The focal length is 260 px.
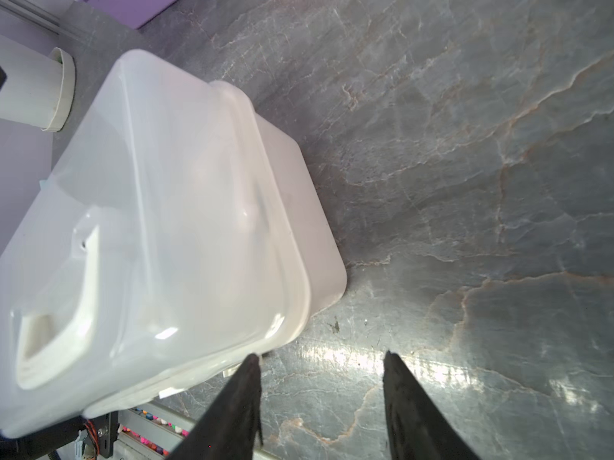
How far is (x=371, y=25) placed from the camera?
19.5 cm

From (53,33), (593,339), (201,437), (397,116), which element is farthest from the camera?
(53,33)

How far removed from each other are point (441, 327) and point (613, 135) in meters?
0.129

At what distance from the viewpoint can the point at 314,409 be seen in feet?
0.673

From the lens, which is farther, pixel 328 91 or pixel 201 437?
pixel 328 91

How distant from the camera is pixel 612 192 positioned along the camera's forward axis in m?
0.122

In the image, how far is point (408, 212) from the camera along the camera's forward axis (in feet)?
0.571

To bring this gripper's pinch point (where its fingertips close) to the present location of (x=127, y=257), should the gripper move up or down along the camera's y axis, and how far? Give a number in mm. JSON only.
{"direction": "up", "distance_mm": 40}

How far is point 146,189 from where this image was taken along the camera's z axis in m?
0.097

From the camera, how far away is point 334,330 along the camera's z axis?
0.654 ft

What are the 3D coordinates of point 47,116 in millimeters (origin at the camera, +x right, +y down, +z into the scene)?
(-518, -211, 535)

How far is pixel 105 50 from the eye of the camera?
0.450m

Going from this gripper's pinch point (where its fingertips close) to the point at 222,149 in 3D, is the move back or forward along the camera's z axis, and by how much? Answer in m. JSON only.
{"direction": "forward", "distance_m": 0.027}

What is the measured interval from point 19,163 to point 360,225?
2.628 feet

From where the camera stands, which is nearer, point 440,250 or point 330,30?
point 440,250

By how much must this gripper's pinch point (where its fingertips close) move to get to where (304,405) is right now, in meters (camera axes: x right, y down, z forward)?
(-0.006, 0.083, 0.114)

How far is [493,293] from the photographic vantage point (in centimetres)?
14.7

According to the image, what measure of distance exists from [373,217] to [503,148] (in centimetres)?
8.7

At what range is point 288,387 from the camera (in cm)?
21.9

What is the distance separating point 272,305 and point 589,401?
0.540 feet

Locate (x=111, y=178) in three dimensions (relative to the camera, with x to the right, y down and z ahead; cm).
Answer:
(-8.3, -2.0, 11.3)

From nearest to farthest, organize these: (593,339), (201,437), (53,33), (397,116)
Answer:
(201,437), (593,339), (397,116), (53,33)

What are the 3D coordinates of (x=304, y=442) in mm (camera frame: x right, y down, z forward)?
(-2, 158, 209)

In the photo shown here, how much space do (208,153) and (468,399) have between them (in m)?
0.192

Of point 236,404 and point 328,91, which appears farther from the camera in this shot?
point 328,91

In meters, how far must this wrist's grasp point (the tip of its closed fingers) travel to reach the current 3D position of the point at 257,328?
0.036
